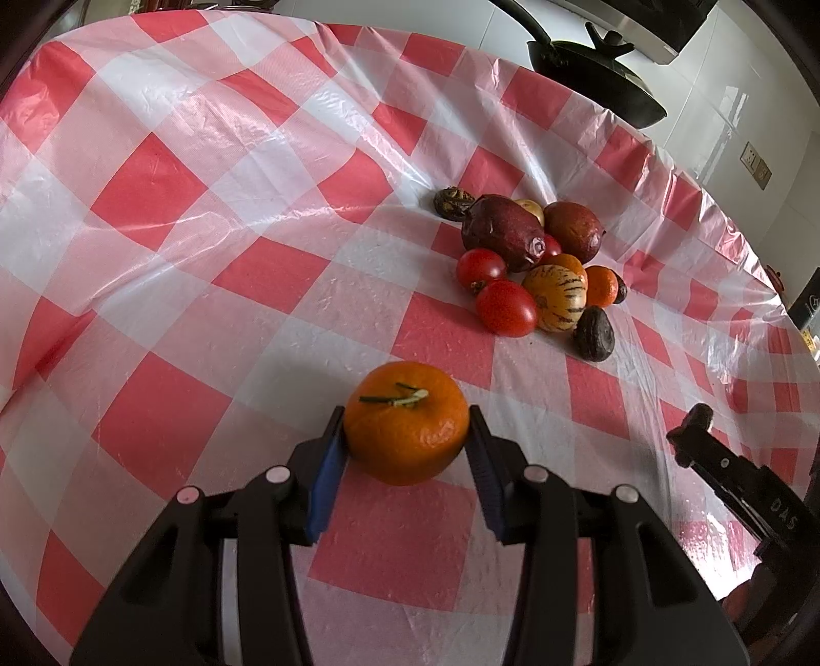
Find the distance between the dark brown round fruit at pixel <451, 202> and the camera.
(A) 26.9 cm
(B) 13.5 cm
A
which is deeper the round orange fruit at pixel <405, 415> or the tan round fruit at pixel <559, 292>
(A) the round orange fruit
(B) the tan round fruit
B
In the real world, how wide is the round orange fruit at pixel <405, 415>?
(A) 1.5 cm
(B) 7.0 cm
(C) 2.5 cm
(D) 4.2 cm
D
